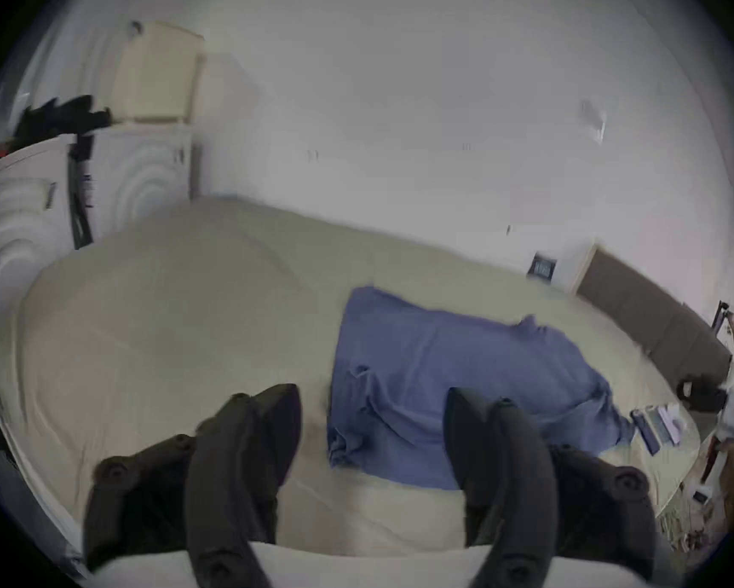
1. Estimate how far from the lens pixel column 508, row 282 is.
0.858 meters
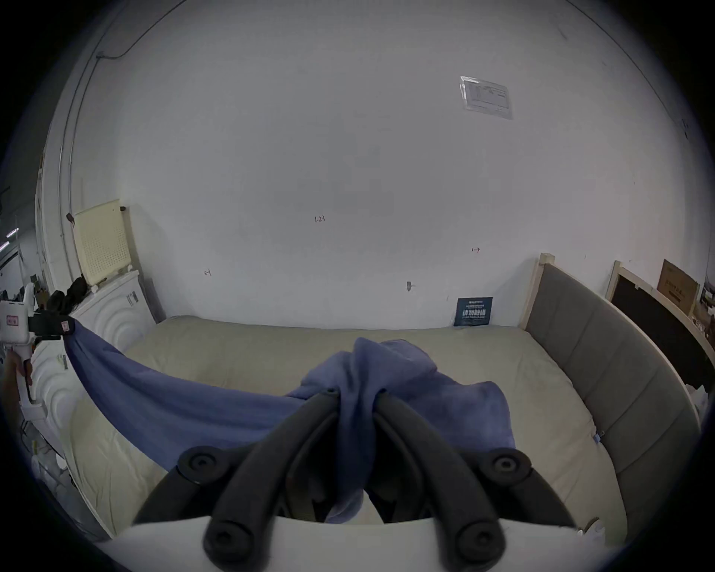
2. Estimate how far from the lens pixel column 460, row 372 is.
0.607 meters
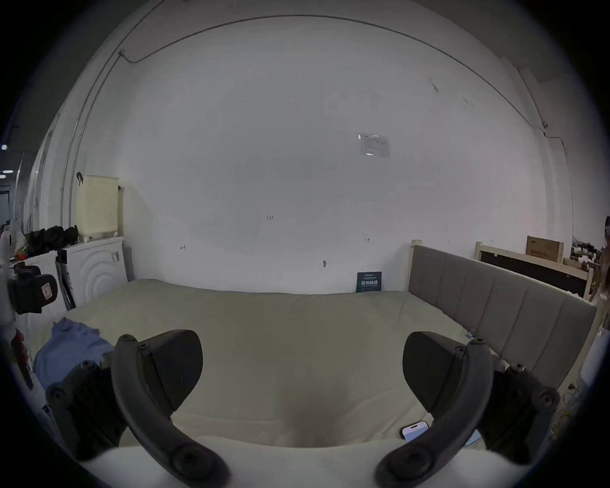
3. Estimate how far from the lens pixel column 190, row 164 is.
0.982 meters
